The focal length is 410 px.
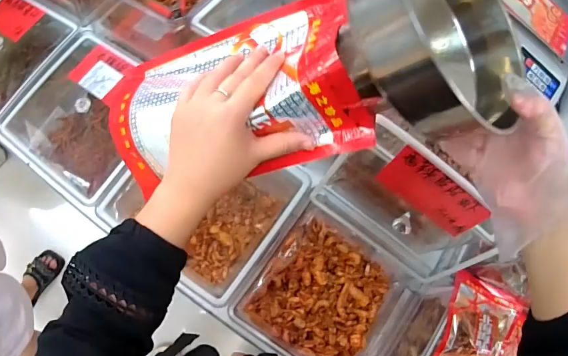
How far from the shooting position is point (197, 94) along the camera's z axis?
0.338 metres

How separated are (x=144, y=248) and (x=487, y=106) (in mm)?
307

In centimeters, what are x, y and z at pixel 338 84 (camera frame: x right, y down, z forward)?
(4.1, -6.9, 29.8)

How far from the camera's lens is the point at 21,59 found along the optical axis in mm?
933

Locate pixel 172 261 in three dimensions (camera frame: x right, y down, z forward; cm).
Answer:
(-9.8, 7.3, 34.7)

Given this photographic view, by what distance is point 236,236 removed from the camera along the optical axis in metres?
0.873

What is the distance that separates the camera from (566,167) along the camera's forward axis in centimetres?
24.4

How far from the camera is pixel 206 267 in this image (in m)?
0.823

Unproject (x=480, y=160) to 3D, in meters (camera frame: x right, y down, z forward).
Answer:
(0.155, -0.017, 0.300)

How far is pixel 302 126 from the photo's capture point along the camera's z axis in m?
0.338

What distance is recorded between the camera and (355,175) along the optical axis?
83.5cm

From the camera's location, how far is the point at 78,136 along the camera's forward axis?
87.6cm

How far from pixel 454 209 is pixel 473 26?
0.326 meters

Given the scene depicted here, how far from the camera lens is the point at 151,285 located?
0.327 meters
